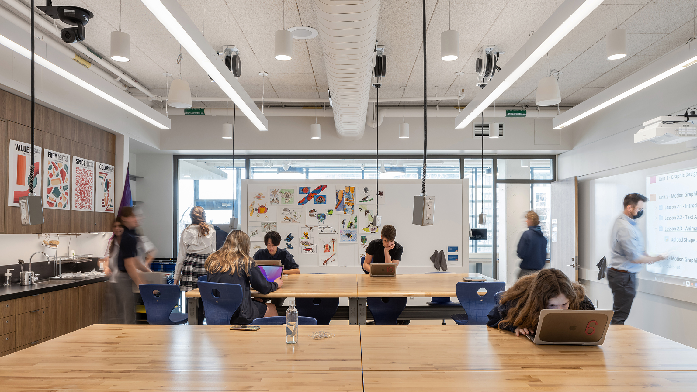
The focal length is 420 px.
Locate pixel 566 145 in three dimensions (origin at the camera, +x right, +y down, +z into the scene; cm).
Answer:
(368, -85, 712)

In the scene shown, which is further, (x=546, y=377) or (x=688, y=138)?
(x=688, y=138)

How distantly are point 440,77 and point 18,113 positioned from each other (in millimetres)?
4759

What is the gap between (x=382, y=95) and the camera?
21.1ft

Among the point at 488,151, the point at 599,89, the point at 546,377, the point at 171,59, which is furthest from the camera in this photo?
the point at 488,151

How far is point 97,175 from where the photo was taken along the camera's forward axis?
5645 millimetres

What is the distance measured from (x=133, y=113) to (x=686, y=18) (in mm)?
5340

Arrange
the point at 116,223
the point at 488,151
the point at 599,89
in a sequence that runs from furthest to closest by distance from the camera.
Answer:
the point at 488,151 > the point at 599,89 > the point at 116,223

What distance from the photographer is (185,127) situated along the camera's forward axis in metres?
7.14

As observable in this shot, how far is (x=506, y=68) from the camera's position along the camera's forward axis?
330 centimetres

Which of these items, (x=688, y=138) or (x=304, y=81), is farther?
(x=304, y=81)

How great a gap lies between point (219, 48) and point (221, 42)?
17cm

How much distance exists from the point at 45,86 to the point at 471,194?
633 cm

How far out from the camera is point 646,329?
5098mm

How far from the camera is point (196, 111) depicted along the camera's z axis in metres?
6.68

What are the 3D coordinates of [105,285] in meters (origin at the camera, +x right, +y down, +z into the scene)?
(-2.99, 1.10, 5.20)

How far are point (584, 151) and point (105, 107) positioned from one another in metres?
7.05

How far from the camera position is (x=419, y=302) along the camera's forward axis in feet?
20.3

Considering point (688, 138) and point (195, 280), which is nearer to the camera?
point (688, 138)

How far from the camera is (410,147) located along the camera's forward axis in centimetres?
713

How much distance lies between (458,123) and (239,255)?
2914mm

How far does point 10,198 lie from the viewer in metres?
4.15

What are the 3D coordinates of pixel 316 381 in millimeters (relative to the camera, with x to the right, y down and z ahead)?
(-120, 688, 1569)
